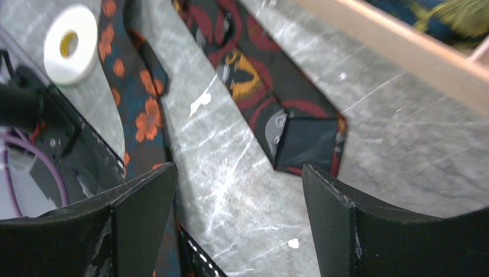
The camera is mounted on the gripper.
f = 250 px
[INFO] TCP lateral offset to the small roll: Left: 263mm
[INFO] gripper advance to level with the small roll: 234mm
